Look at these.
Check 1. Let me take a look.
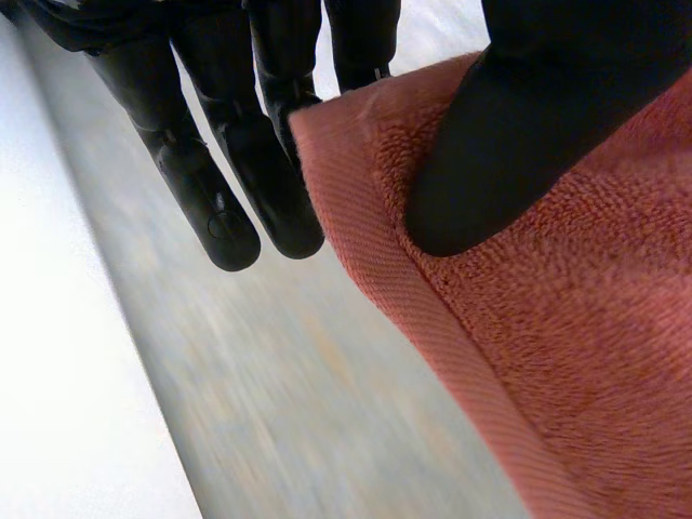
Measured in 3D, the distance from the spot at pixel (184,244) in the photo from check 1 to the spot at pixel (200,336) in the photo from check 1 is 6 in.
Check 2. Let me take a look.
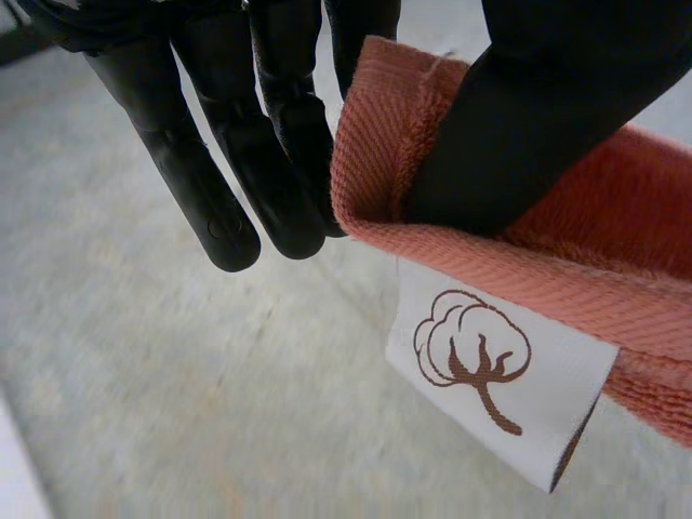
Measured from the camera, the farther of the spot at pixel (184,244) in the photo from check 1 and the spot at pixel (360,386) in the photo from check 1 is the spot at pixel (184,244) in the photo from check 1.
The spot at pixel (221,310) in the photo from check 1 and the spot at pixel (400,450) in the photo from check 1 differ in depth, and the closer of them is the spot at pixel (400,450) in the photo from check 1.
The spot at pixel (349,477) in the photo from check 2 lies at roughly 25 in from the camera.
